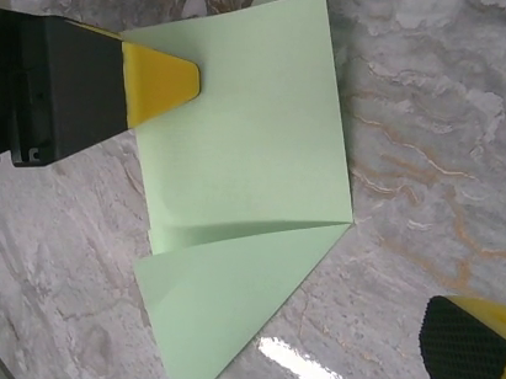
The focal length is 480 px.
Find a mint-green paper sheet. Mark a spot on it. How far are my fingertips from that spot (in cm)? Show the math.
Where the fingertips would meet: at (199, 322), depth ≈ 9.3 cm
Mint-green paper sheet: at (245, 171), depth ≈ 22.3 cm
Ahead = object depth - fingertip depth = 22.3 - 9.3 = 13.0 cm
Right of the fingertips ≈ 2.3 cm
Down from the fingertips ≈ -2.1 cm
Distance = √(ahead² + right² + down²) = √(13.0² + 2.3² + (-2.1)²) = 13.4 cm
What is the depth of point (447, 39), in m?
0.175
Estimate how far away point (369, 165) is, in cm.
19.0
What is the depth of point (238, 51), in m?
0.220
